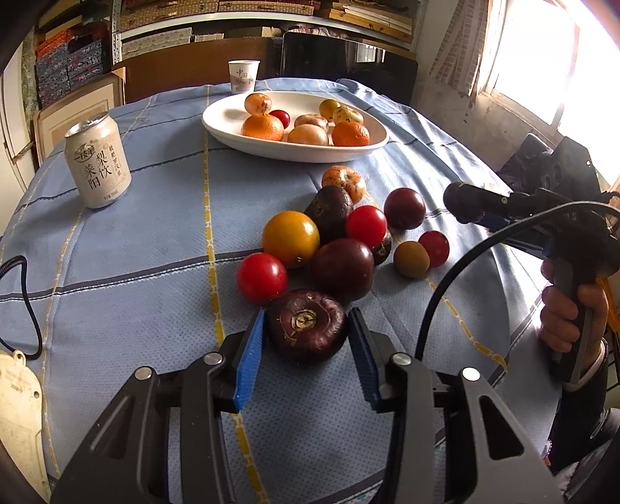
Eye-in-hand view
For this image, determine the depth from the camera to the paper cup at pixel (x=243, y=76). 40.7 cm
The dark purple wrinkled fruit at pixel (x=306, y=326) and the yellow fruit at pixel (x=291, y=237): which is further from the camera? The yellow fruit
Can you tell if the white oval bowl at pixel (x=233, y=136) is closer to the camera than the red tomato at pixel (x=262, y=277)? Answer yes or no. No
